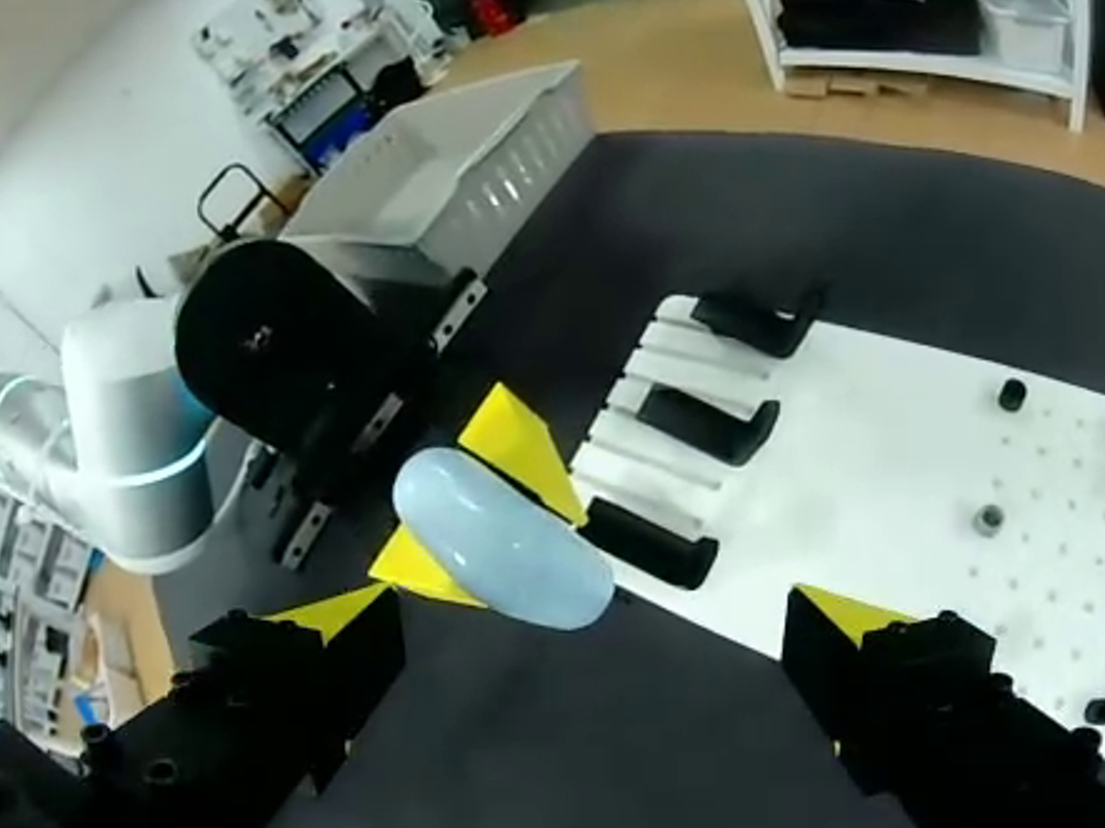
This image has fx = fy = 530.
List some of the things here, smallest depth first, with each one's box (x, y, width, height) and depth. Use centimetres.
- white plastic crate: [282, 63, 313, 212]; 56.5 cm
- white metal shelf: [778, 48, 294, 52]; 112.5 cm
- cardboard box: [782, 73, 48, 27]; 154.8 cm

